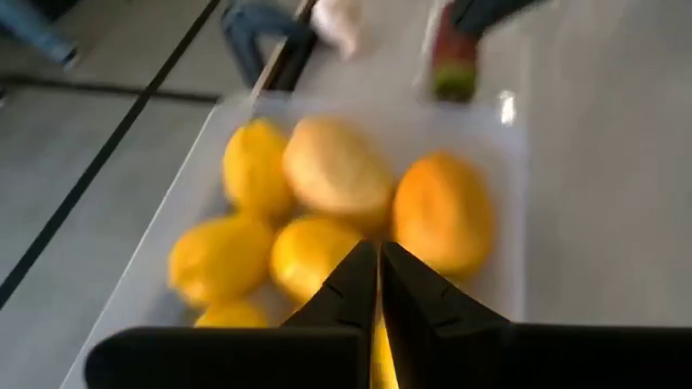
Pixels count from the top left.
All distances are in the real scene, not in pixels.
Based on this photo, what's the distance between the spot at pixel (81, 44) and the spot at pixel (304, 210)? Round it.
264cm
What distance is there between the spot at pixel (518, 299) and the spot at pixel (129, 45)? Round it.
245cm
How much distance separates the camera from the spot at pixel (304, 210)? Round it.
22cm
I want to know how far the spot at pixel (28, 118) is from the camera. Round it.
181cm
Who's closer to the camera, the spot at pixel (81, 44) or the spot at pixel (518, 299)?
the spot at pixel (518, 299)
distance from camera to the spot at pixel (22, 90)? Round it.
196cm
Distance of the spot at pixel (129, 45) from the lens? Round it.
201cm
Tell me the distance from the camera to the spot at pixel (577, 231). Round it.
21cm
